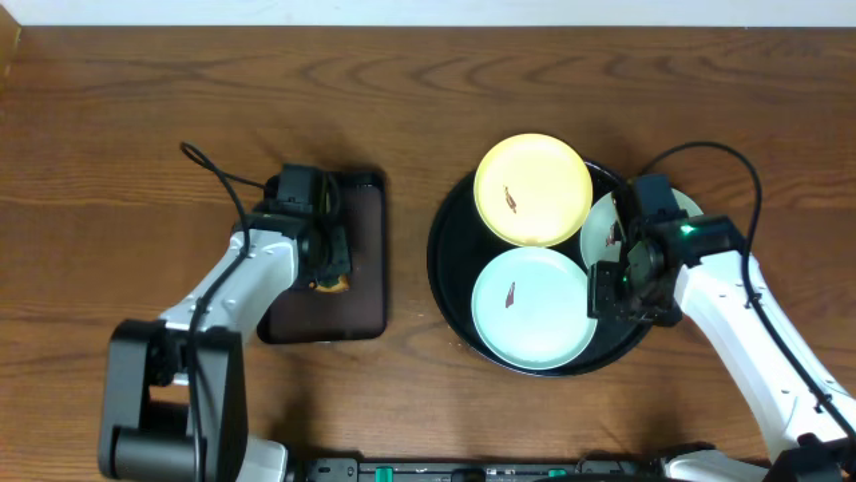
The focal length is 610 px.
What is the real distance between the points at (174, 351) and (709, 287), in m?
0.441
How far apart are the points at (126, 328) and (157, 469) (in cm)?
10.6
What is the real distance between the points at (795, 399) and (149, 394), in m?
0.492
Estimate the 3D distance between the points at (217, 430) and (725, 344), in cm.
40.6
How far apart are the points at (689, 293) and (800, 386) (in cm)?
11.9
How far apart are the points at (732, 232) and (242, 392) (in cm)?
44.7
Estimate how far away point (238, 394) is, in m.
0.473
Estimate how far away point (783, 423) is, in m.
0.432
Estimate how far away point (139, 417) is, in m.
0.447
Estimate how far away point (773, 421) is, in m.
0.445
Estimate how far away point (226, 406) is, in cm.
45.1
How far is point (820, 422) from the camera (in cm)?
42.1
